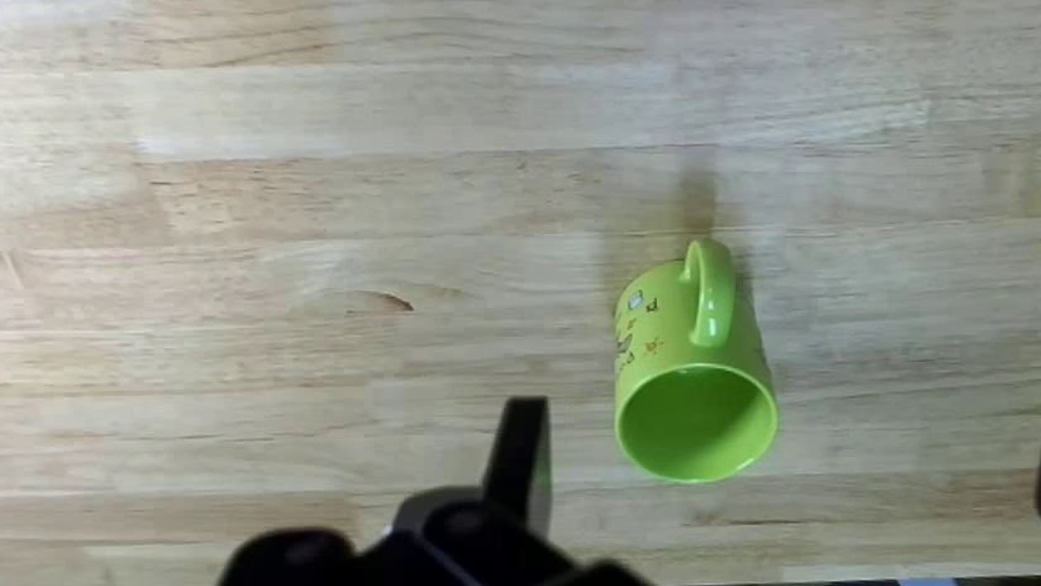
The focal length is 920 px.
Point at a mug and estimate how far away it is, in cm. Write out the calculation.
Pixel: (693, 388)
Edges: (656, 266), (712, 480)
Size in pixels = sqrt((712 - 656)**2 + (480 - 266)**2) = 221 px
Actual size ~ 12.3 cm
Distance = focal length * actual size / size in pixels = 920 * 12.3 / 221 = 51.2 cm
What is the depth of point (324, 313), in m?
0.550
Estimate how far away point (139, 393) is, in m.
0.586
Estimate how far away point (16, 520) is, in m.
0.657
